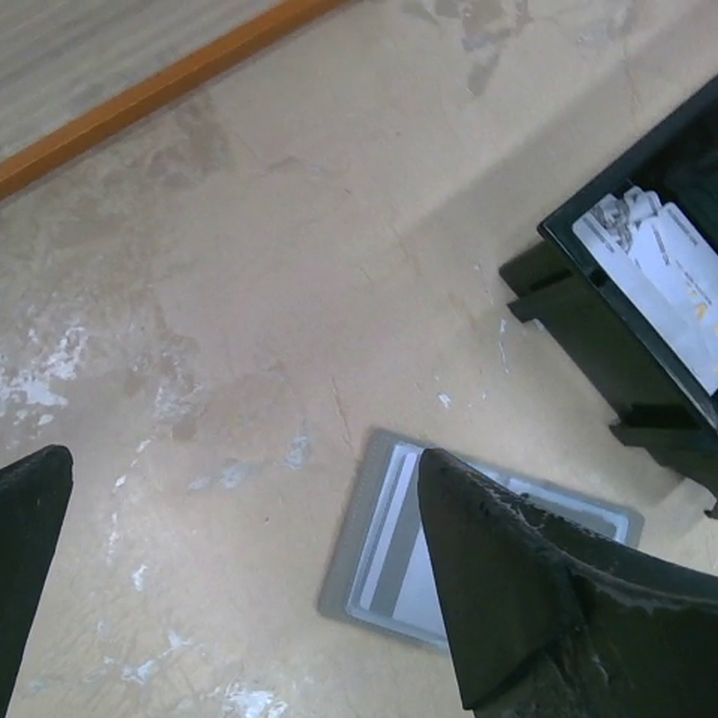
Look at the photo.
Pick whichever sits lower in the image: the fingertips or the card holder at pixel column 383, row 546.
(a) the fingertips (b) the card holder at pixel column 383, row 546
(b) the card holder at pixel column 383, row 546
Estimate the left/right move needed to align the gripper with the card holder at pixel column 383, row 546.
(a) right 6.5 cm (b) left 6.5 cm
(a) right 6.5 cm
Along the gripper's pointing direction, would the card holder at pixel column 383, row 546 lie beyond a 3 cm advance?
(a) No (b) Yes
(b) Yes
